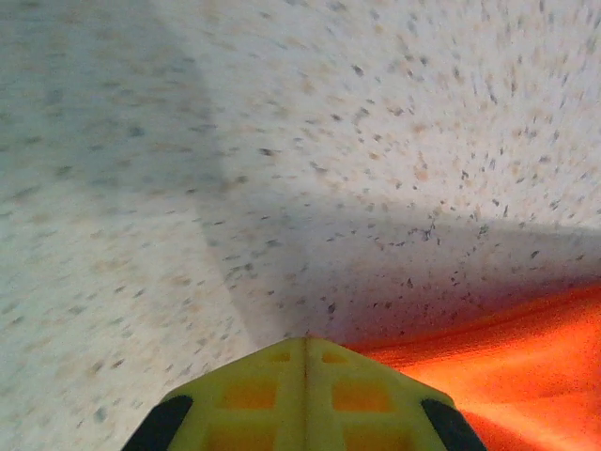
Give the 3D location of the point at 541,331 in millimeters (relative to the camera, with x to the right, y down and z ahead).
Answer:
(100, 44, 151)

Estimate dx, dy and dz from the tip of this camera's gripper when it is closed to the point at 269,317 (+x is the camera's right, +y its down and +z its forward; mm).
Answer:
(-13, 1, 48)

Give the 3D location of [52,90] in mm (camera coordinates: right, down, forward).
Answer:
(-80, -43, 117)

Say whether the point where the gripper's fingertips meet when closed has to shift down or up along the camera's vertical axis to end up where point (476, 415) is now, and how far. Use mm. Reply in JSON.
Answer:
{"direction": "down", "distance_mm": 48}

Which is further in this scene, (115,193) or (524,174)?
(524,174)

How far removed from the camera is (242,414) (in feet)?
0.197

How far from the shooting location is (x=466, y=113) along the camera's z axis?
0.142 metres

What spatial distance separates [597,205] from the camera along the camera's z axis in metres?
0.159

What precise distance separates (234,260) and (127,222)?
3.9 centimetres

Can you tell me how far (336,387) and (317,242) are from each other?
0.243 feet

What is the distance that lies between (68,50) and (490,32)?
150 mm

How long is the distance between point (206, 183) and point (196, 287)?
38 mm

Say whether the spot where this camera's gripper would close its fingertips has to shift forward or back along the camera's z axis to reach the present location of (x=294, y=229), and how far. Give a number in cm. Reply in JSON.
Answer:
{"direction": "forward", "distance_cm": 4.4}

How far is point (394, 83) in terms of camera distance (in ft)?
0.444

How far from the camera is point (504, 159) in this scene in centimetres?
14.8

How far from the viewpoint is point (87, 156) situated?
12.1cm

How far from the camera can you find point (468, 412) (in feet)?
0.511

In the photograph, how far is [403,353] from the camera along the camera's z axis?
14.9cm

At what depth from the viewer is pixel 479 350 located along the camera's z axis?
0.484 feet

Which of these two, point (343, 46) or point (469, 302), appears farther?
point (469, 302)

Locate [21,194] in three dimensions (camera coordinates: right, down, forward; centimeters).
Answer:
(-9.2, -1.0, 12.0)

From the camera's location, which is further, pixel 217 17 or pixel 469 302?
pixel 469 302

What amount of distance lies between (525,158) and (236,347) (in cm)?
13.9

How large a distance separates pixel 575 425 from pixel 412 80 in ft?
0.558

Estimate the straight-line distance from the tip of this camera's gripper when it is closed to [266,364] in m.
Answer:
0.020
